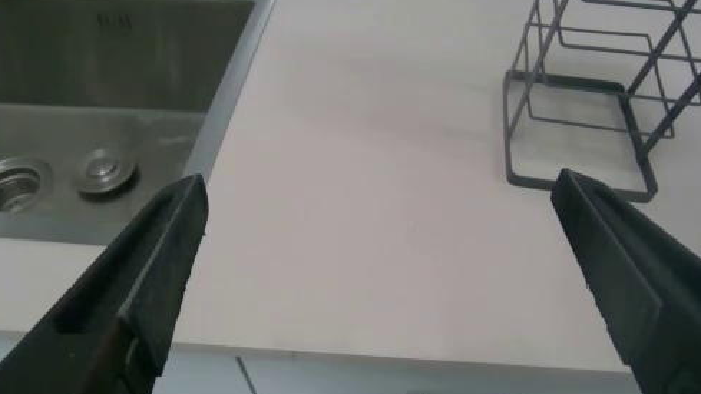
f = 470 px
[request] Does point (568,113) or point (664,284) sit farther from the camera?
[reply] Point (568,113).
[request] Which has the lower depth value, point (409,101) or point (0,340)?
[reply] It looks like point (0,340) is nearer.
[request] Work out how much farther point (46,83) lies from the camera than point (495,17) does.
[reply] Looks like 117 mm.
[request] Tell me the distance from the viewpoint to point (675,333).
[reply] 81 mm from the camera.
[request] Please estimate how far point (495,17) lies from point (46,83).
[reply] Approximately 634 mm.
